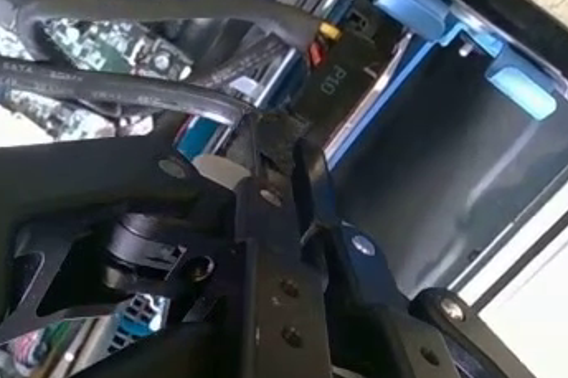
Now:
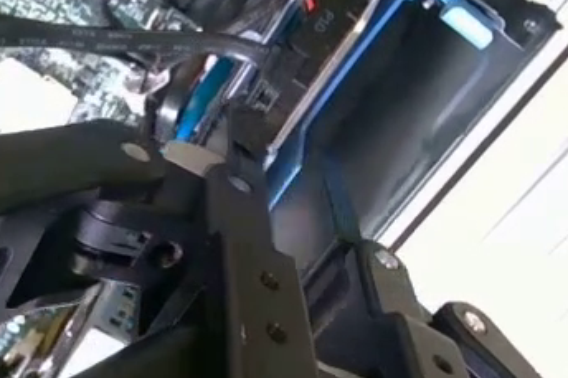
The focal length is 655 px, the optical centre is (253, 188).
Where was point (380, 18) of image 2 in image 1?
[406, 68]
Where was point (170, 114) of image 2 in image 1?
hidden
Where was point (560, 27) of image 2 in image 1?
out of view
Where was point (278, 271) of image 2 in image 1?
on the gripper
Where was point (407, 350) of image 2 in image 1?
on the gripper
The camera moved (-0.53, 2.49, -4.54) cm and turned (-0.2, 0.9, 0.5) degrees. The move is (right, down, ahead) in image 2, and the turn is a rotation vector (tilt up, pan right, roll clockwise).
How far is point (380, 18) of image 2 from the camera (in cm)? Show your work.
Match in image 1: (406, 68)
Lens distortion: small
With the camera's turn undone = (406, 68) rotated by (0.2, -0.9, -0.5) degrees = (394, 65)
Parallax in y = 65 − 18 = 47 px
Pixels from centre = 65 − 188 = -123 px
Depth = (focal length × move down − pixels from centre × move ahead) / parallax = (655 × 2.49 − (-123) × (-4.54)) / 47 = (1630.95 − 558.42) / 47 = 1072.53 / 47 = 22.8 cm
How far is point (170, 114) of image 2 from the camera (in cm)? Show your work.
Match in image 1: hidden, so can't triangulate
Depth by eye ≈ 25.6 cm
